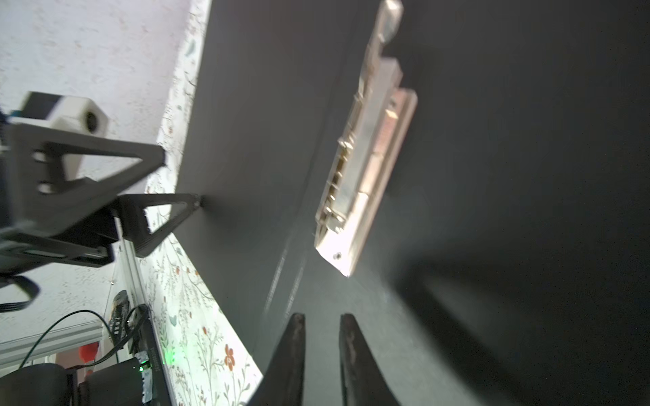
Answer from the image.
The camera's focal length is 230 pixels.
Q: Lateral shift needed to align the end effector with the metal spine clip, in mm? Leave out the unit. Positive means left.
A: -19
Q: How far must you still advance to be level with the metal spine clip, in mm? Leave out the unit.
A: 56
